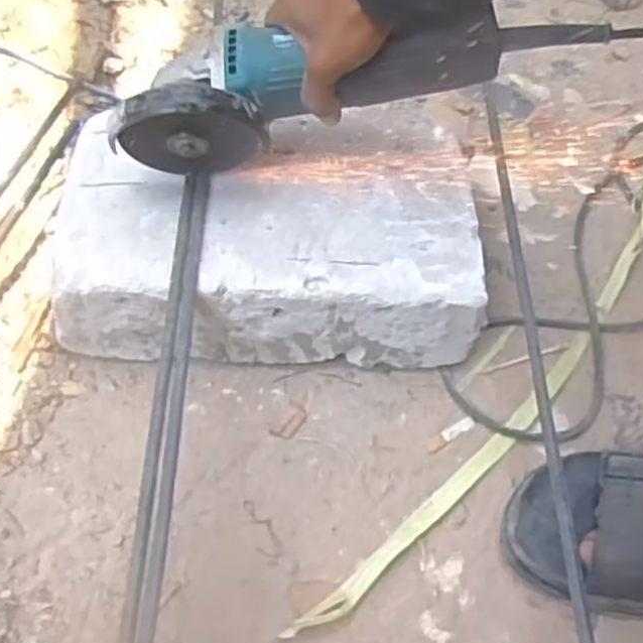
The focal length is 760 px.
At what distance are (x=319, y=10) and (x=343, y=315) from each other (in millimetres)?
209

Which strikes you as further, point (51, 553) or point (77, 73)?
point (77, 73)

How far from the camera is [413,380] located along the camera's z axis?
0.606m

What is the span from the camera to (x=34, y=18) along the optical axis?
0.836 meters

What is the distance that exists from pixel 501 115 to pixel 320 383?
396 millimetres

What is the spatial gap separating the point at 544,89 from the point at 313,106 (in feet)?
1.383

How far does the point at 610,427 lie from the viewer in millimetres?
587

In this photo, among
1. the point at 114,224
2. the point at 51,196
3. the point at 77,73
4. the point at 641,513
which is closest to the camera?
the point at 641,513

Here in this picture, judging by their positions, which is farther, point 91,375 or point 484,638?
point 91,375

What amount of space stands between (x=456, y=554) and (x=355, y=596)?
77 millimetres

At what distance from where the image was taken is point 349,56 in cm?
48.1

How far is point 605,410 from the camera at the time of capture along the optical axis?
1.953ft

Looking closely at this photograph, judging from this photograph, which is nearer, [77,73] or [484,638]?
[484,638]

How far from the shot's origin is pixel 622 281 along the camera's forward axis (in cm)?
66.0

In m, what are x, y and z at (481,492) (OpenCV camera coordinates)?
(0.114, 0.121, 0.551)

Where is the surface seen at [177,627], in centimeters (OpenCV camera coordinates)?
(-9.1, 19.3, 49.0)

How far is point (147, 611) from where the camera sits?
1.354 feet

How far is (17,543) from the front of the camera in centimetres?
51.8

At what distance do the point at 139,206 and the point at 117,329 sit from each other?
0.311 feet

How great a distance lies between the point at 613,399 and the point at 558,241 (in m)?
0.167

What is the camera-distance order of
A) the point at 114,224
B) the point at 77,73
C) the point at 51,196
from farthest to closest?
the point at 77,73 → the point at 51,196 → the point at 114,224

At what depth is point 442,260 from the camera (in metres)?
0.551

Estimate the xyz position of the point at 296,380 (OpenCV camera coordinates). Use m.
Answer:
(-0.020, 0.046, 0.606)
